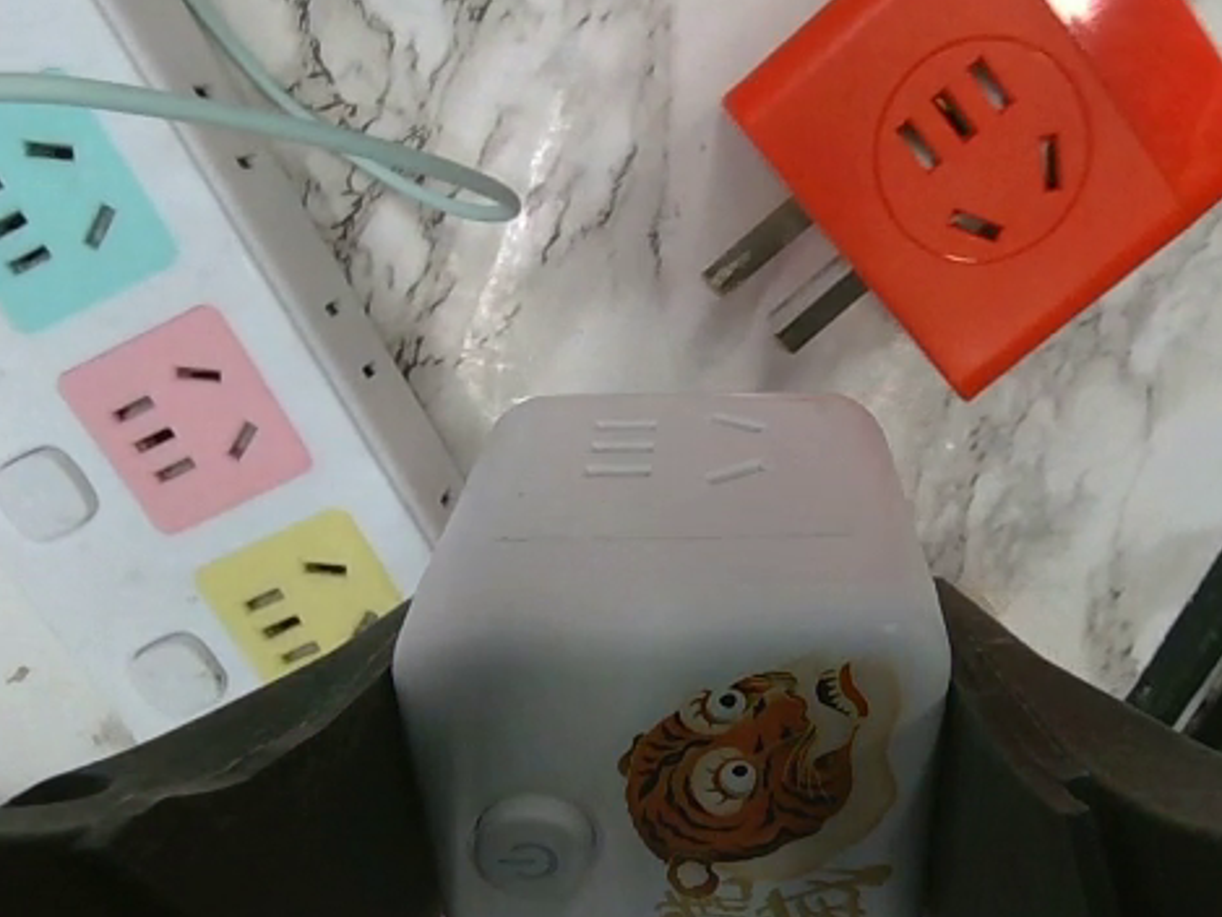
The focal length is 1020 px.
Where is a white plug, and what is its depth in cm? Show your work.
Location: (676, 660)
Opposite edges: (399, 692), (944, 692)
Size in pixels = 944 − 399 = 545 px
Physical size ≈ 5.4 cm
Distance = focal length × physical size ÷ size in pixels = 1020 × 5.4 ÷ 545 = 10.1 cm
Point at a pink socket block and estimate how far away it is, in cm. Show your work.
Location: (178, 407)
Opposite edges: (134, 342), (237, 504)
Size in pixels = √((237 − 134)² + (504 − 342)²) = 192 px
Physical size ≈ 3.3 cm
Distance = focal length × physical size ÷ size in pixels = 1020 × 3.3 ÷ 192 = 17.5 cm
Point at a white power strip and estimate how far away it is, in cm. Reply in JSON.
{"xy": [45, 394], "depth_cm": 17.9}
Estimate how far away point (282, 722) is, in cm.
9.0
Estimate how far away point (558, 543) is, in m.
0.109
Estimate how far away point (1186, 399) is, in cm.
22.1
